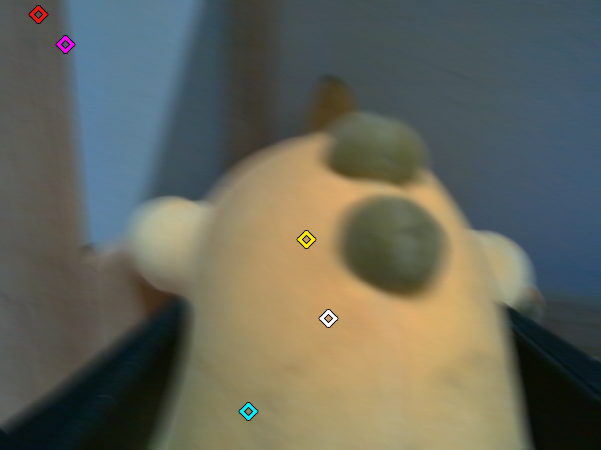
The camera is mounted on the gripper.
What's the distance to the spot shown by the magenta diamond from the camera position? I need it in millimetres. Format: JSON {"result_mm": 138}
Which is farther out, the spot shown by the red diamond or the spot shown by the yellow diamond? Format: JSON {"result": "spot shown by the red diamond"}
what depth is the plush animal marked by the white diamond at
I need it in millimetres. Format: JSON {"result_mm": 65}
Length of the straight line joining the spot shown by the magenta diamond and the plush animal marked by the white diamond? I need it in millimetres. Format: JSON {"result_mm": 145}
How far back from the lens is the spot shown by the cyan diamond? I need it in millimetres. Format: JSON {"result_mm": 65}
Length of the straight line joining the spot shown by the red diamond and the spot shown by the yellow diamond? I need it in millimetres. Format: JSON {"result_mm": 131}
